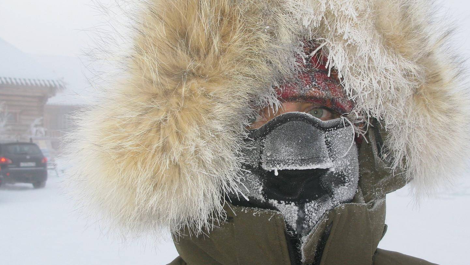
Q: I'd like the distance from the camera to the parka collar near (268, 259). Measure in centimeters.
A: 50.5cm
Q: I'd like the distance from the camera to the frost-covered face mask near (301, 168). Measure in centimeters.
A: 55.9cm
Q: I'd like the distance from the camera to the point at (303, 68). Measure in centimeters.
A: 61.5cm
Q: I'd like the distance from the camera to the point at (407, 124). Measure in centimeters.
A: 64.7cm
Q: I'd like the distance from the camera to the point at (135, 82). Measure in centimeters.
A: 56.2cm
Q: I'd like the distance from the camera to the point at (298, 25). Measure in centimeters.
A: 59.8cm
